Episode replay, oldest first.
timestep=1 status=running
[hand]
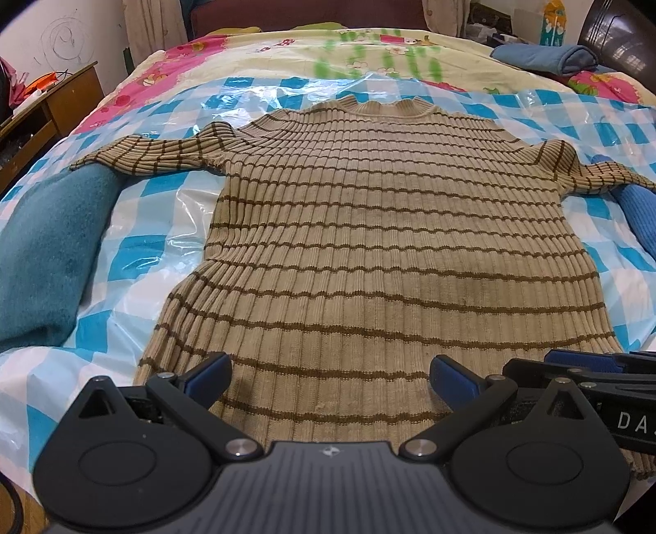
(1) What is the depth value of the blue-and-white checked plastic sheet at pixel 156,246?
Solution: 10.1 inches
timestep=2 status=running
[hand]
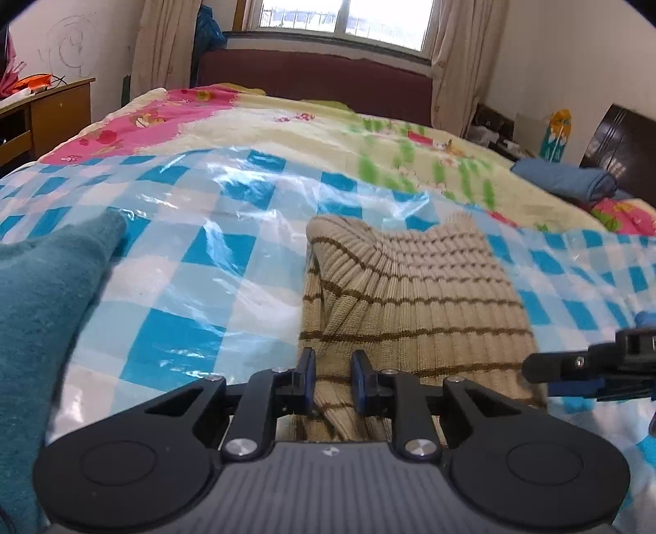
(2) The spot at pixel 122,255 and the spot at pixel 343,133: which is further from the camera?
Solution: The spot at pixel 343,133
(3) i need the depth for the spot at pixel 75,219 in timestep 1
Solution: 8.8 inches
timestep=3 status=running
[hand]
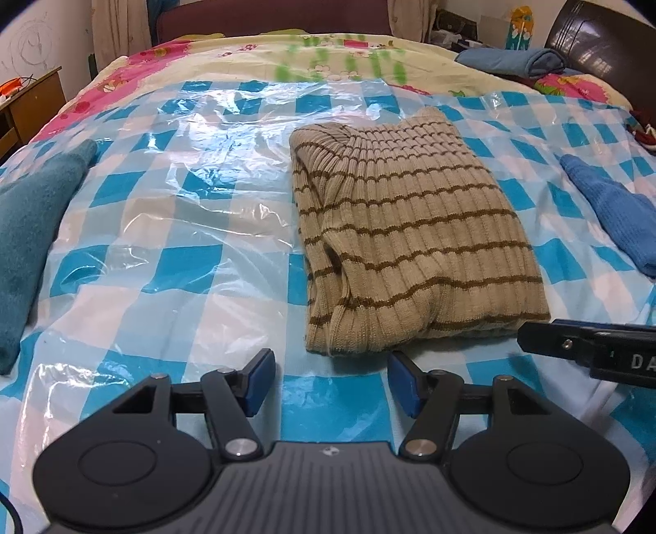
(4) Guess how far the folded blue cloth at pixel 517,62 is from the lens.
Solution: 22.9 inches
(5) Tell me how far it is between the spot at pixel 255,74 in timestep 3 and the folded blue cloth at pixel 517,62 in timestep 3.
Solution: 29.0 inches
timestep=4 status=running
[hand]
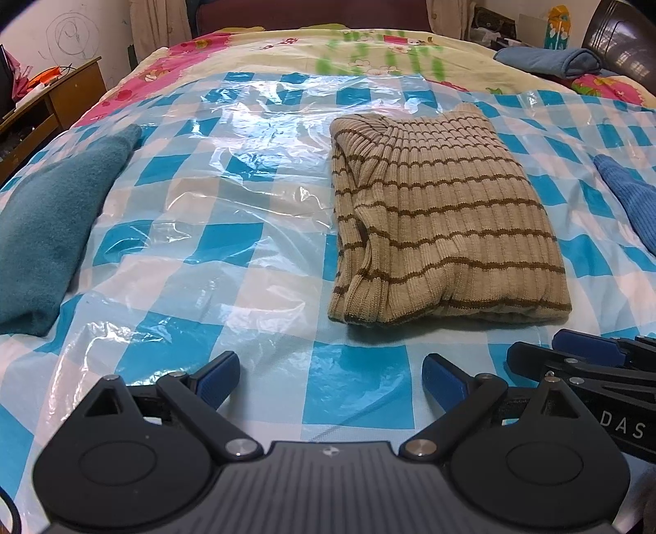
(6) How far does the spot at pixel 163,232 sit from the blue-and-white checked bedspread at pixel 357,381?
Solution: 8.3 inches
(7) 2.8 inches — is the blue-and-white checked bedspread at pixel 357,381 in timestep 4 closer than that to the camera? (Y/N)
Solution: N
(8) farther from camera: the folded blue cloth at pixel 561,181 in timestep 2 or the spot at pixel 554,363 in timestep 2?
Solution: The folded blue cloth at pixel 561,181 in timestep 2
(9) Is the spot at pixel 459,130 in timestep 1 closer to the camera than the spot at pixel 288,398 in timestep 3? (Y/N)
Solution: N
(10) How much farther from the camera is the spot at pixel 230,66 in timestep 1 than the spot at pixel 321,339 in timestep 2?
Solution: 15.5 inches
